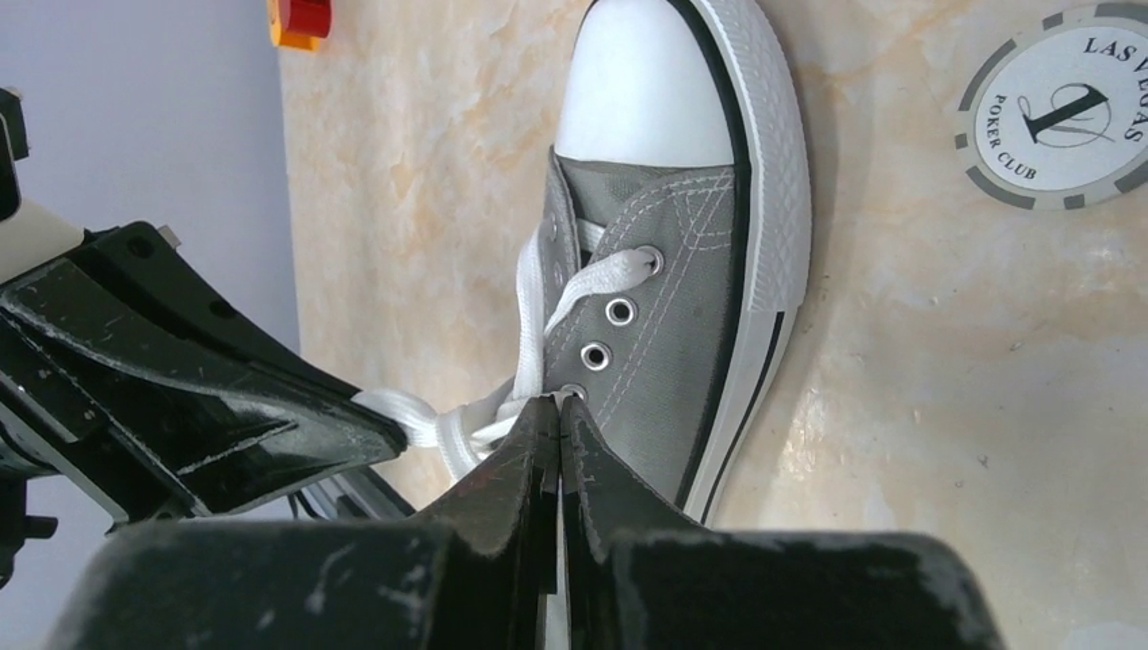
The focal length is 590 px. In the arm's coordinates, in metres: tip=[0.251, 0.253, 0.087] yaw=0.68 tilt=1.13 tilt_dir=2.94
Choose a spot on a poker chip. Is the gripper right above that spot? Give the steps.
Poker chip: pixel (1070, 100)
Going straight down, the gripper lands at: (660, 393)
Offset right in the image ≈ 0.083 m
Offset up in the image ≈ 0.071 m
Image right, in the arm's axes = (cos(yaw), sin(yaw)) = (cos(0.68), sin(0.68)) = (0.778, 0.629)
Image up, in the arm's axes = (-sin(yaw), cos(yaw)) = (-0.629, 0.778)
Move = offset right × image right + offset up × image up = 0.083 × (0.778, 0.629) + 0.071 × (-0.629, 0.778) = (0.020, 0.107) m
New position = tip + move = (0.251, 0.253) + (0.020, 0.107) = (0.271, 0.360) m
Length of the move = √(0.020² + 0.107²) = 0.109 m
Lined up (within 0.02 m)? 0.109 ≥ 0.02, so no
